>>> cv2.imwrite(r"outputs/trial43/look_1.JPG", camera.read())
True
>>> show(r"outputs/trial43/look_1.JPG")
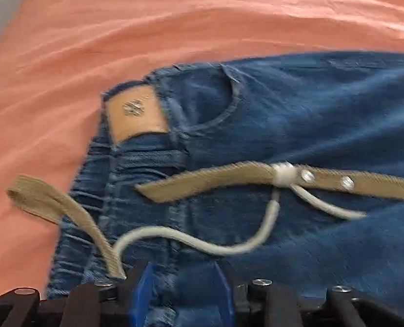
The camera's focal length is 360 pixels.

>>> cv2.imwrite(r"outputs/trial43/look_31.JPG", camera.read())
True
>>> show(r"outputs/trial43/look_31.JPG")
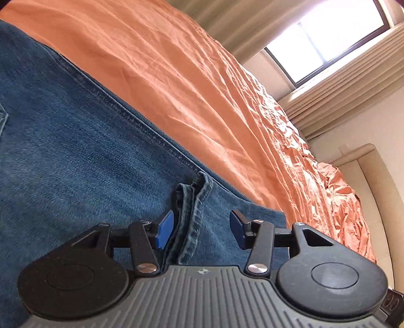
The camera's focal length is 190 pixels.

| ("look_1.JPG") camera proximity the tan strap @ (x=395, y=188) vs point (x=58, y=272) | Point (x=58, y=272) |
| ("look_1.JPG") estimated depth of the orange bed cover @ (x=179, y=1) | 52.4 cm |
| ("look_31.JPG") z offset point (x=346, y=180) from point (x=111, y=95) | 121.6 cm |
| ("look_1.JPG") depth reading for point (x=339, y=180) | 27.2 cm |
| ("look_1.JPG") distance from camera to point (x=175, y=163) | 28.3 cm |
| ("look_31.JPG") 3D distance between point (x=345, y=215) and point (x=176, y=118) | 116.5 cm |
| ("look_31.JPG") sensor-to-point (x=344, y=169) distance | 146.0 cm |
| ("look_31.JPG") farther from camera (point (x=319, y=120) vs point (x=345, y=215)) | Point (x=319, y=120) |
